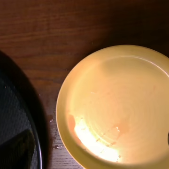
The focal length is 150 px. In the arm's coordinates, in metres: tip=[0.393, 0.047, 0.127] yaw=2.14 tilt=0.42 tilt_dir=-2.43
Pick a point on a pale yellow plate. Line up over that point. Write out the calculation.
Pale yellow plate: pixel (126, 105)
Where the gripper would land: (102, 106)
Offset right in the image ≈ 0.035 m
Offset up in the image ≈ 0.001 m
Image right, in the arm's axes = (cos(yaw), sin(yaw)) = (cos(2.14), sin(2.14)) = (-0.539, 0.842)
Image up, in the arm's axes = (-sin(yaw), cos(yaw)) = (-0.842, -0.539)
Move = offset right · image right + offset up · image up = 0.035 · (-0.539, 0.842) + 0.001 · (-0.842, -0.539) = (-0.020, 0.029) m
Goal = tip + move = (0.393, 0.047) + (-0.020, 0.029) = (0.373, 0.076) m
Length of the move = √((-0.020)² + 0.029²) = 0.035 m
Already lined up (within 0.02 m)? 0.035 ≥ 0.02, so no
